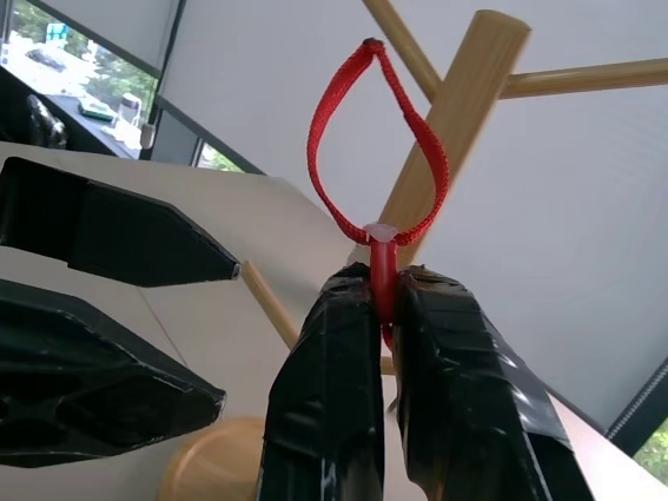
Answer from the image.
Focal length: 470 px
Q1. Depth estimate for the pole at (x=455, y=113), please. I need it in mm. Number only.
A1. 163

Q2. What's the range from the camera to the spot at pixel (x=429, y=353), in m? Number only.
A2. 0.066

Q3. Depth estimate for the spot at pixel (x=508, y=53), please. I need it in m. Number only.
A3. 0.156

